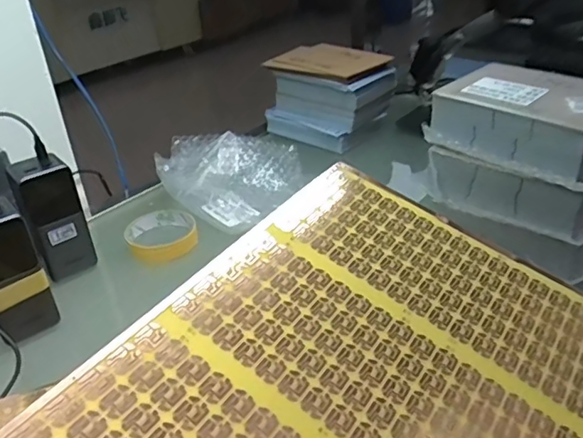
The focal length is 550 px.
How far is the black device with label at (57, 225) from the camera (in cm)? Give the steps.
Opposite edges: (32, 157), (74, 274)
True size ≈ 13.2 cm
Apparent size = √((74 − 32)² + (274 − 157)²) = 124 px
Distance from the camera = focal length × true size / apparent size = 550 × 13.2 / 124 = 58.5 cm
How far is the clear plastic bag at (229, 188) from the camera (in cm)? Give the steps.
Opposite edges: (158, 176), (304, 176)
True size ≈ 19.8 cm
Apparent size = 304 − 158 = 146 px
Distance from the camera = focal length × true size / apparent size = 550 × 19.8 / 146 = 74.6 cm
